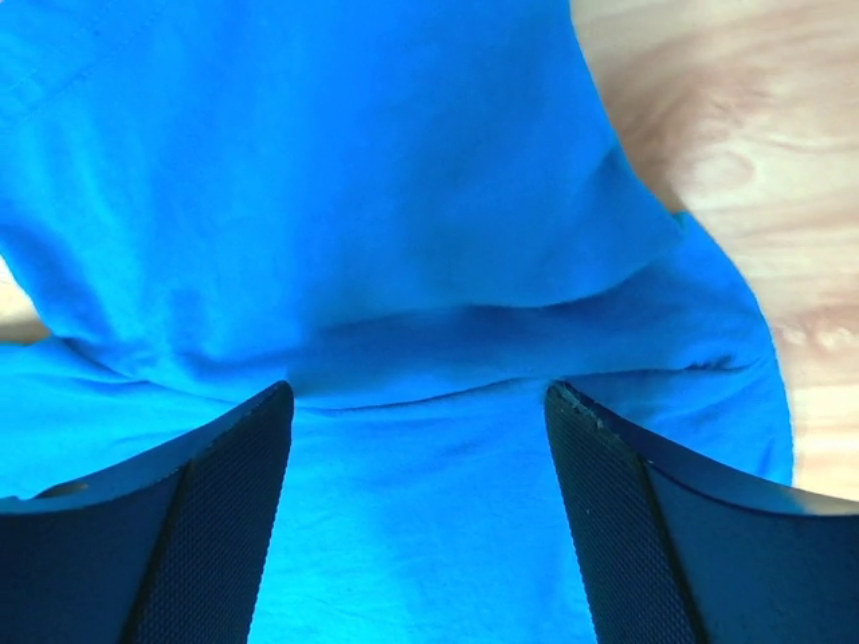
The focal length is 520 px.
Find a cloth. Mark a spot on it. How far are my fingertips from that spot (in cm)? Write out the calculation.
Where the fingertips would meet: pixel (419, 391), depth ≈ 14.9 cm
Cloth: pixel (377, 204), depth ≈ 12.9 cm
Forward = object depth - fingertip depth = 12.9 - 14.9 = -2.0 cm
Right of the fingertips ≈ -1.0 cm
Down from the fingertips ≈ -4.9 cm
Total distance = sqrt(forward^2 + right^2 + down^2) = sqrt((-2.0)^2 + (-1.0)^2 + (-4.9)^2) = 5.4 cm
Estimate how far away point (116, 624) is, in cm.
6.8
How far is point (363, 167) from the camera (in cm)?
12.5
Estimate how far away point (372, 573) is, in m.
0.206
